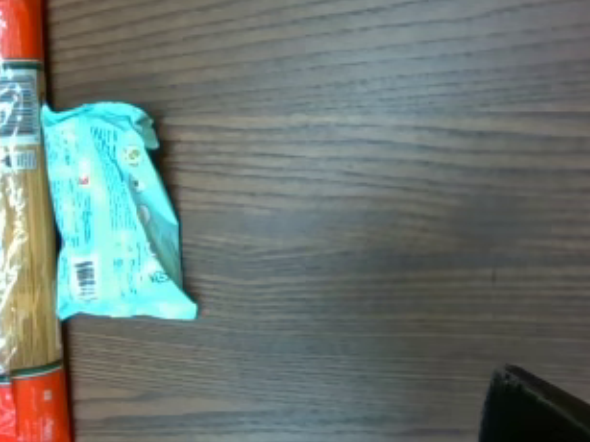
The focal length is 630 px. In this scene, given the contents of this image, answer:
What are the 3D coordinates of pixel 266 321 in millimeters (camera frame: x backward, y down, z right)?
(-363, 57, -18)

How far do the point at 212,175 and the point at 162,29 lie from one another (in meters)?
0.091

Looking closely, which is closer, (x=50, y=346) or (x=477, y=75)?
(x=477, y=75)

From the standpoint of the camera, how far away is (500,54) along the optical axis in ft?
1.099

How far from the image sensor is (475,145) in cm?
34.1

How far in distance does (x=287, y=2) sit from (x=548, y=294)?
0.667 ft

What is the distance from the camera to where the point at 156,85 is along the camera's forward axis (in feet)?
1.171

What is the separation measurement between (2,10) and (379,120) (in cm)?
22.1

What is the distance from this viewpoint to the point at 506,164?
1.116 ft

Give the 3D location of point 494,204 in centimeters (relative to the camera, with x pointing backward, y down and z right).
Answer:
(-34.3, -0.9, 10.0)

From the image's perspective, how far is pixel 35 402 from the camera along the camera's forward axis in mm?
357

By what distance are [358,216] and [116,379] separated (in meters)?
0.177

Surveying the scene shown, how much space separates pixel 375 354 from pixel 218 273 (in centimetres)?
9.6

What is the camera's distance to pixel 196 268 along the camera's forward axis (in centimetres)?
36.5

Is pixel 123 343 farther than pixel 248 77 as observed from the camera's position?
Yes

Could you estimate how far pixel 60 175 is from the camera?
34.2 cm

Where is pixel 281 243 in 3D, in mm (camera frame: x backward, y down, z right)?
(-358, 12, -9)

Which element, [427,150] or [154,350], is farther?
[154,350]

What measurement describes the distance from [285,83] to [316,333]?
14.0 cm

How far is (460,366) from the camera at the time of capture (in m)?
0.353

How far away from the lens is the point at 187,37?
1.155ft
